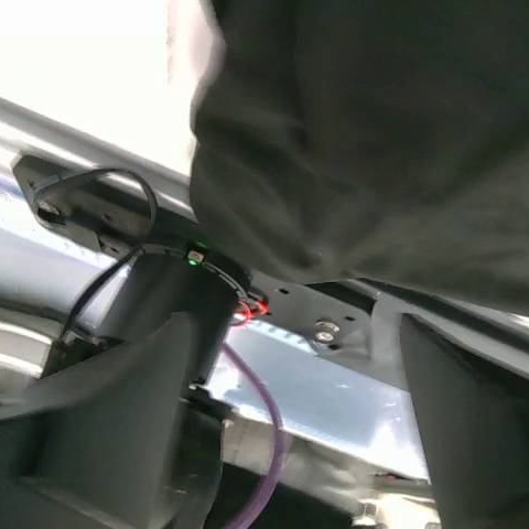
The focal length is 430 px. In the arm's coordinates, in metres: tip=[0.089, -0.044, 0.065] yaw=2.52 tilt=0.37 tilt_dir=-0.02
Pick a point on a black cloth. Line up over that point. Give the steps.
Black cloth: at (445, 148)
Spot straight below the gripper: (333, 203)
Error right in the picture ~ 0.032 m
Error up in the picture ~ 0.040 m
Picture right, in the arm's axes = (cos(yaw), sin(yaw)) = (cos(2.52), sin(2.52)) = (-0.813, 0.582)
Picture up, in the arm's axes = (-sin(yaw), cos(yaw)) = (-0.582, -0.813)
Move = error right * picture right + error up * picture up = 0.032 * (-0.813, 0.582) + 0.040 * (-0.582, -0.813) = (-0.049, -0.014) m
Goal = tip + move = (0.089, -0.044) + (-0.049, -0.014) = (0.040, -0.058) m
Length of the move = sqrt((-0.049)**2 + (-0.014)**2) = 0.051 m
Lined up to begin with (within 0.02 m)? 0.051 >= 0.02, so no
